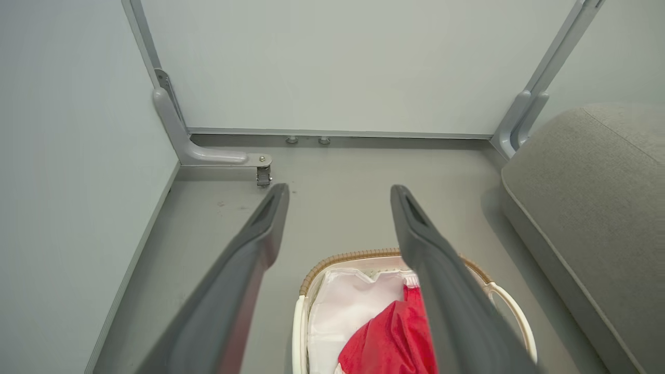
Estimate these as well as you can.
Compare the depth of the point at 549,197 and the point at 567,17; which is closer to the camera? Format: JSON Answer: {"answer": "point at 549,197"}
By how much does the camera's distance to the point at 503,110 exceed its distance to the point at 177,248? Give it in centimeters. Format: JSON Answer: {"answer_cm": 23.5}
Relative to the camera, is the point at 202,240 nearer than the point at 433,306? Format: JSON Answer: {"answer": false}
